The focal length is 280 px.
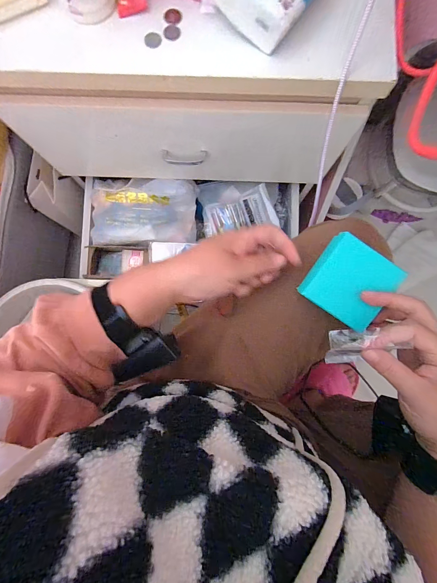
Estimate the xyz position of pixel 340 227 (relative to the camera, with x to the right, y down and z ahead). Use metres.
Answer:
(0.153, -0.081, 0.351)

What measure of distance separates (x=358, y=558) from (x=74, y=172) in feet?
2.45

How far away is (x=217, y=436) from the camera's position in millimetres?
197

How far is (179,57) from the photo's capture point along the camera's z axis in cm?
31.7

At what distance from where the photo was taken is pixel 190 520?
0.501 ft

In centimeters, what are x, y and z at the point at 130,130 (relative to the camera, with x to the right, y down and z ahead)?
(-19.5, -35.7, 62.1)

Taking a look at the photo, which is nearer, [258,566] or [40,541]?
[40,541]

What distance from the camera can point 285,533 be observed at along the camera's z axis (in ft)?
0.53

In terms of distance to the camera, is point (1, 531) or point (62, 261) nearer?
point (1, 531)

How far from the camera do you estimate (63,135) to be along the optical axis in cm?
57.8

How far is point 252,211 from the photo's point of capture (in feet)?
1.85

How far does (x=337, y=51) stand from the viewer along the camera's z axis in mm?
296

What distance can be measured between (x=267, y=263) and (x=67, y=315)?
20.3cm

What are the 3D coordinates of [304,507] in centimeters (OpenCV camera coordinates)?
(5.2, 13.0, 16.9)

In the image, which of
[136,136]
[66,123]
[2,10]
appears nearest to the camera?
[2,10]

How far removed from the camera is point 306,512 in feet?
0.55

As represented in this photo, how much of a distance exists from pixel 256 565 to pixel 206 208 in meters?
0.54

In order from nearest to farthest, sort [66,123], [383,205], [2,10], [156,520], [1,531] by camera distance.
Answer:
[1,531], [156,520], [2,10], [66,123], [383,205]

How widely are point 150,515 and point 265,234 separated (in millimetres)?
253

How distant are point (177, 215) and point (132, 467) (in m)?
0.48

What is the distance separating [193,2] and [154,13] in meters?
0.04

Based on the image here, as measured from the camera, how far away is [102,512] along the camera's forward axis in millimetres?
118

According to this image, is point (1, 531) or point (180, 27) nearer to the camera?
point (1, 531)
